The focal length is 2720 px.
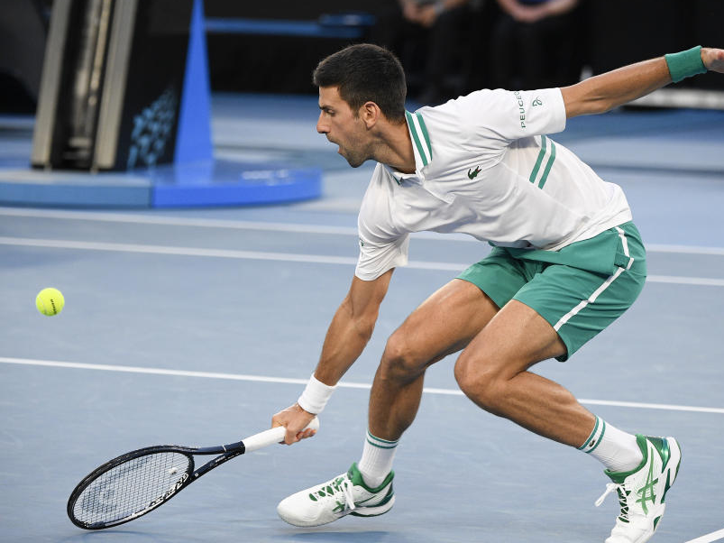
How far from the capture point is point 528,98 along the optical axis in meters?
7.16

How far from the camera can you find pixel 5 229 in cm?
1680

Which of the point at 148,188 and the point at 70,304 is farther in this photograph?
the point at 148,188

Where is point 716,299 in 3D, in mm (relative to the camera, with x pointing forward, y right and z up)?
(13522, 1763, -141)

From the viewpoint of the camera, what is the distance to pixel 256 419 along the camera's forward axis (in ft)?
30.8

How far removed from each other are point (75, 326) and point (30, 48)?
1580 cm

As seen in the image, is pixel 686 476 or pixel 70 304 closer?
pixel 686 476

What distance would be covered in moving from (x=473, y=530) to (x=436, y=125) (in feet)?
3.79

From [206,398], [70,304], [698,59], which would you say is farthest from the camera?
[70,304]

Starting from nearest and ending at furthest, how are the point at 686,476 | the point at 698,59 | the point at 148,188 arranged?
the point at 698,59
the point at 686,476
the point at 148,188

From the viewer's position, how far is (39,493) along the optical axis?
785cm

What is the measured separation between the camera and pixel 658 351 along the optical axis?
11.5 m

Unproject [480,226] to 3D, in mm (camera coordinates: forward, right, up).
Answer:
(7369, 320, 121)

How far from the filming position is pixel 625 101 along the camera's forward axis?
7.12 meters

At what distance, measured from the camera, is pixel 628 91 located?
7088 millimetres

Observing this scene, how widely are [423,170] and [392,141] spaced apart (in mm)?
117

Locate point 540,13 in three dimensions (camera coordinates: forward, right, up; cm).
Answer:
(3121, 205, 295)

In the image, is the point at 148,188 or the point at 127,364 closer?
the point at 127,364

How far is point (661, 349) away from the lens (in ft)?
38.0

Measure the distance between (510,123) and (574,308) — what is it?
0.55 meters

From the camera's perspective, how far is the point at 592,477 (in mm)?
8367

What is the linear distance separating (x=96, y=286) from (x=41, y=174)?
18.3ft

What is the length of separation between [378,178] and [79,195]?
11.3 metres
